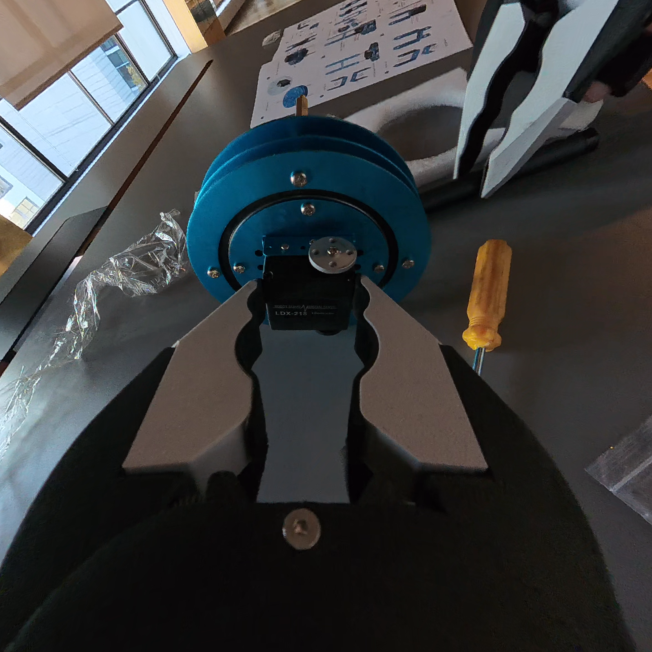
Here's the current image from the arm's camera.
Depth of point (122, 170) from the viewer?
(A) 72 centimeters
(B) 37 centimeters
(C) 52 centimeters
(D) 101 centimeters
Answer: C
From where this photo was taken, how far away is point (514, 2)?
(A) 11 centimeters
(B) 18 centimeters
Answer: B
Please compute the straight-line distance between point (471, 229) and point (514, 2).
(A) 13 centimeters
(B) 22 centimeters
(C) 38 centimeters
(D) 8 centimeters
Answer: A
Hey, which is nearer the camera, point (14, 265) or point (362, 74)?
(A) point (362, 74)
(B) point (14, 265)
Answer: A
